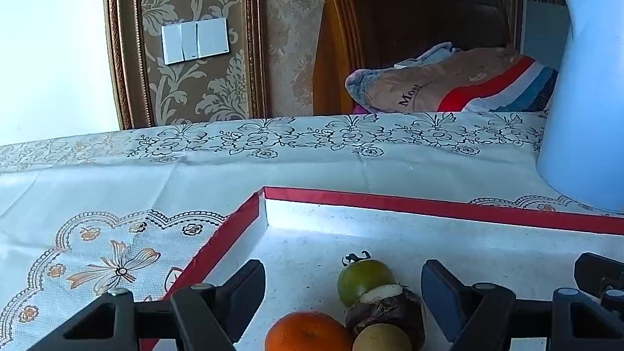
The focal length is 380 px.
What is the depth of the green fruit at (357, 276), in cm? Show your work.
True size: about 3.0 cm
Edge pixels: (337, 288), (382, 262)
Size in pixels = sqrt((382 - 337)^2 + (288 - 262)^2) = 52 px
Distance from the camera = focal length * true size / size in pixels = 380 * 3.0 / 52 = 21.9 cm
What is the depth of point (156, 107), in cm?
78.5
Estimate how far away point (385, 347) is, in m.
0.156
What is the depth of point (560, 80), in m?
0.353
